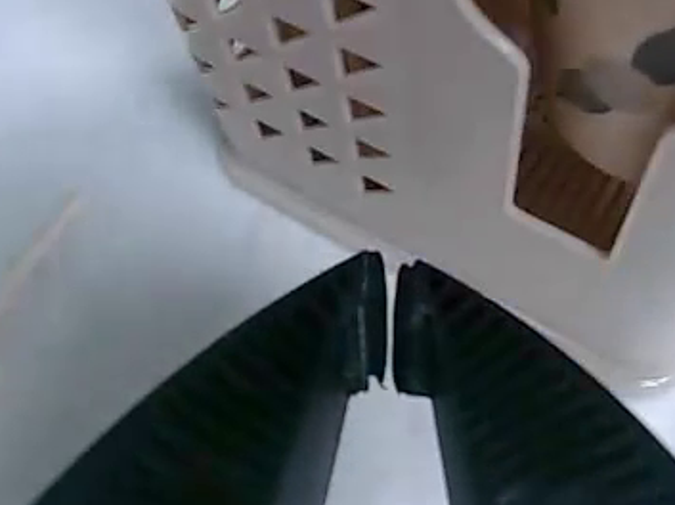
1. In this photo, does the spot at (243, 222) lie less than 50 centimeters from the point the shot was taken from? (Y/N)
Y.
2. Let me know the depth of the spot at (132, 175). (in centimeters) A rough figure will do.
Looks like 25 centimeters.
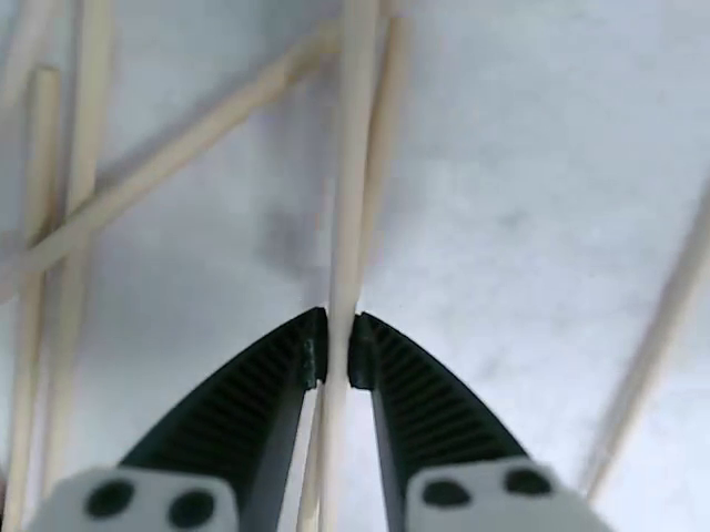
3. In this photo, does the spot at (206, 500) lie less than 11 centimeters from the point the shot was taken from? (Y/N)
Y.
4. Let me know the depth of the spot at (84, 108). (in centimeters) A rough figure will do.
Looks like 12 centimeters.
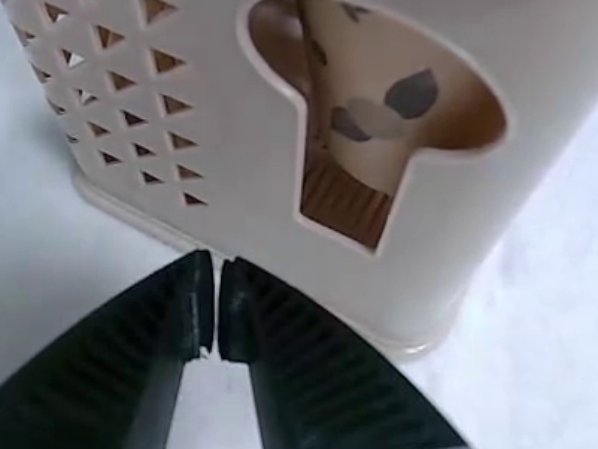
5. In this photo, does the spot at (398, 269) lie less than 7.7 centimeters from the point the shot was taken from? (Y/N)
N.
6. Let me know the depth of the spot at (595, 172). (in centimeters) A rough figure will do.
Looks like 25 centimeters.
